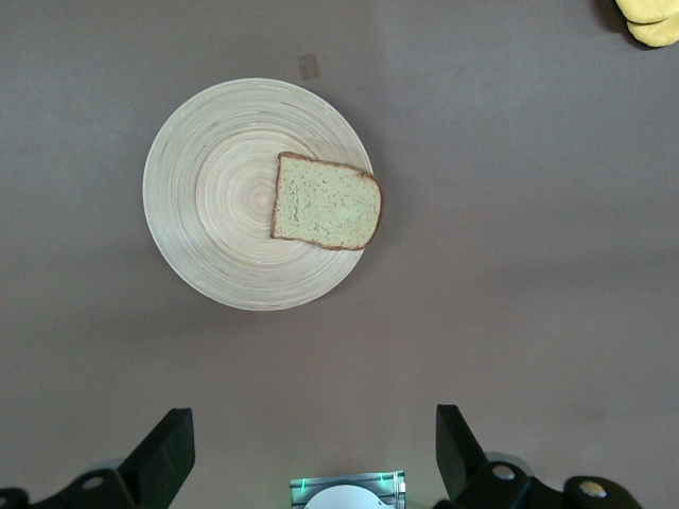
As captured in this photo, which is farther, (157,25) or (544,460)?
(544,460)

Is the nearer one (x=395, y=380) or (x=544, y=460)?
(x=395, y=380)

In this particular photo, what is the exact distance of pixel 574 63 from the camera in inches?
21.17

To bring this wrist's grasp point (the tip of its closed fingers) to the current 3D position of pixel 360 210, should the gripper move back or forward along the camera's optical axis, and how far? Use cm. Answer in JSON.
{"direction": "forward", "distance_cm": 35.7}

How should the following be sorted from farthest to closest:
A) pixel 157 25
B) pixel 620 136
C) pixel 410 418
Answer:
pixel 410 418, pixel 620 136, pixel 157 25

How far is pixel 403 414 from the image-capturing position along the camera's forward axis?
662mm

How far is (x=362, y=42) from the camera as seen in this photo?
52.6 cm

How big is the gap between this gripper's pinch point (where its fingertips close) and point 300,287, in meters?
0.41

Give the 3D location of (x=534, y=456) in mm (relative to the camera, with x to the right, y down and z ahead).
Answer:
(324, 335, 691)

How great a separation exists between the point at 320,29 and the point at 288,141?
14.7 centimetres

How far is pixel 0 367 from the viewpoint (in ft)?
2.02

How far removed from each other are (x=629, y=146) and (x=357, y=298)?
437 millimetres

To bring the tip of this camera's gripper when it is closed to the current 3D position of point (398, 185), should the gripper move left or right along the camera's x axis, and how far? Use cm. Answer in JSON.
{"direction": "right", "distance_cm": 8.8}

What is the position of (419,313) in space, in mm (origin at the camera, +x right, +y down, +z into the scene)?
(116, 82, 619)

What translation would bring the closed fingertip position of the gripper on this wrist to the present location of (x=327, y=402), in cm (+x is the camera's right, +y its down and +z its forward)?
(-1.4, 16.5, 48.8)

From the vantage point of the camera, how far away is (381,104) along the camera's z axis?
0.55 m

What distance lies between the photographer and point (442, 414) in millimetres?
143

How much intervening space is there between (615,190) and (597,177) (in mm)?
34

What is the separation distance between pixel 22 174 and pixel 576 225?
0.78m

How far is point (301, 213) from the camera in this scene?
1.782 ft

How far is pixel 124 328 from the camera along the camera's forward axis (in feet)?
2.00

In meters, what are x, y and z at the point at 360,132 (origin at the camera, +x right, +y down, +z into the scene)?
(0.023, -0.172, 0.555)

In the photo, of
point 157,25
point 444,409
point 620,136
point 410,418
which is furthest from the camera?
point 410,418

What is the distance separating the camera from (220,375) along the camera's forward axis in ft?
2.08

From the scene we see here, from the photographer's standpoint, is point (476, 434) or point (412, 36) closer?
point (412, 36)

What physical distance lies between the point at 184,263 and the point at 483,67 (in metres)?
0.48

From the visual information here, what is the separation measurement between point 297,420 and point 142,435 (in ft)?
0.82
